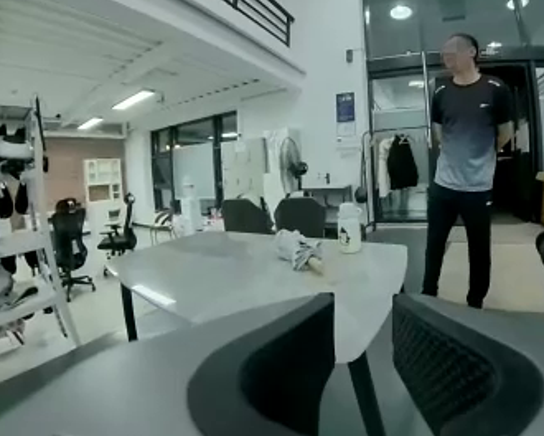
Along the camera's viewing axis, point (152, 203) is 21 feet out.
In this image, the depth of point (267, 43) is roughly 9 feet.
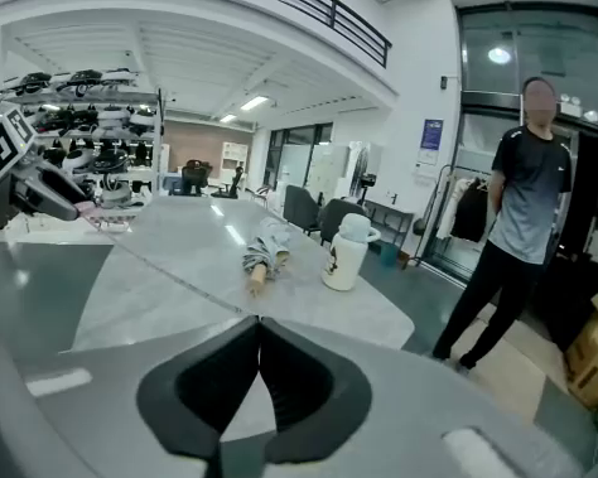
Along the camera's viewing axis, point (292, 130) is 16 feet out.
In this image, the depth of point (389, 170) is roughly 10 feet.
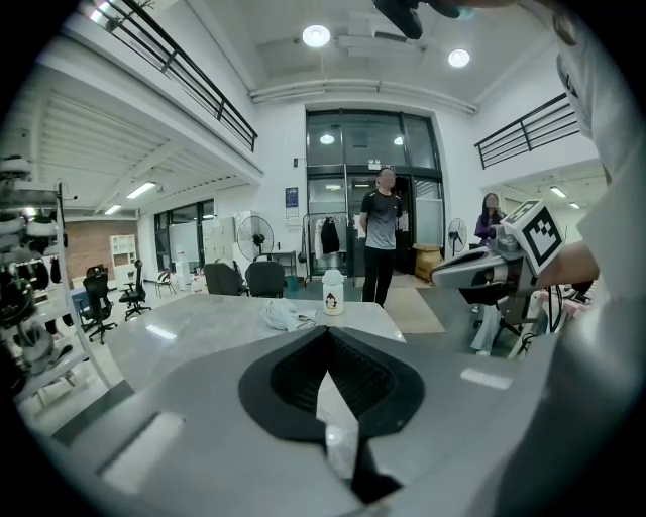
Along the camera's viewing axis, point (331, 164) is 11 feet out.
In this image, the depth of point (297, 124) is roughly 10 feet.
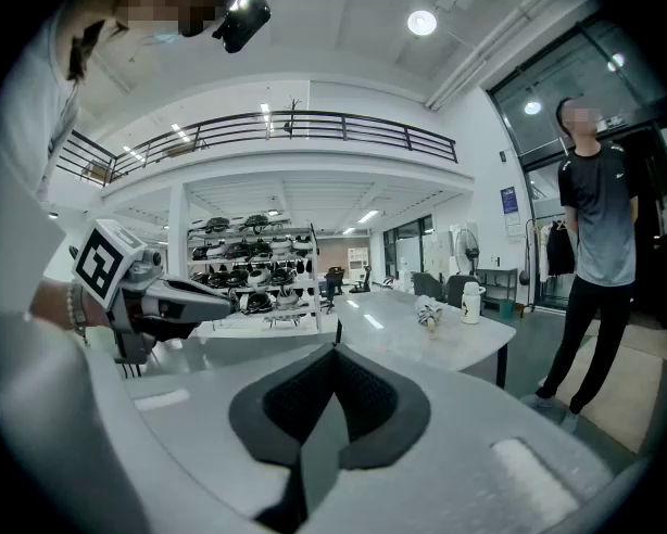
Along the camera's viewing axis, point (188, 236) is 6 feet out.
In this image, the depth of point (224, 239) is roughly 8 feet.
